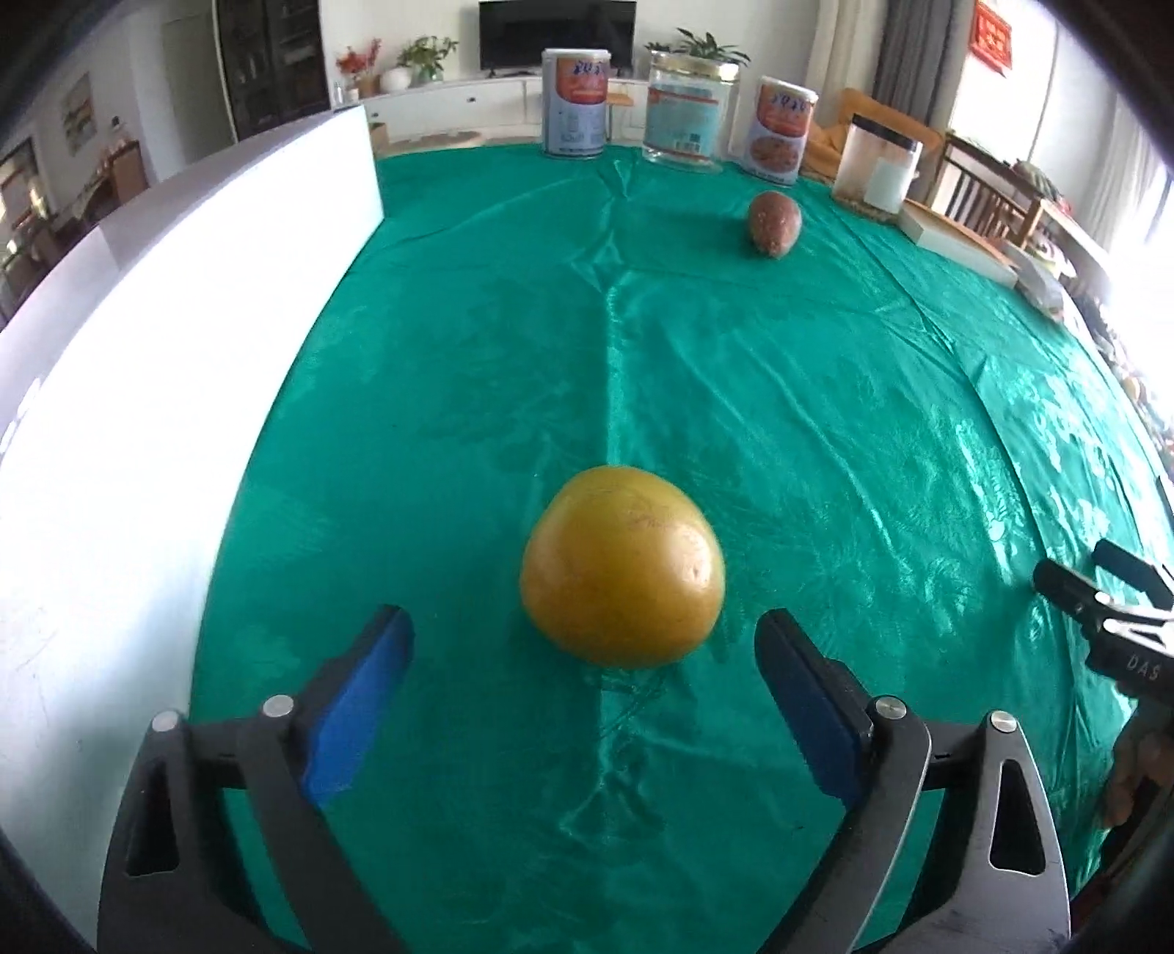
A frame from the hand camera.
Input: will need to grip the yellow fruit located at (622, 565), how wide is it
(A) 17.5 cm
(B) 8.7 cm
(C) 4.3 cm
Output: (C)
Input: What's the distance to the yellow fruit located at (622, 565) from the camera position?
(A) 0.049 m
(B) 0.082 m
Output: (B)
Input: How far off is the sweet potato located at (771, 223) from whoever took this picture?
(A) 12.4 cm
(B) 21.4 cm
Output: (B)
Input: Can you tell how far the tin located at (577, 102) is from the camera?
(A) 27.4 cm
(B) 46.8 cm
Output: (A)
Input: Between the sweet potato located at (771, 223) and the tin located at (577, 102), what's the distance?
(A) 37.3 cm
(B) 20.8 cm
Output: (B)
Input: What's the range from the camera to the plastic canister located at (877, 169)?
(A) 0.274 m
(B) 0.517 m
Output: (A)
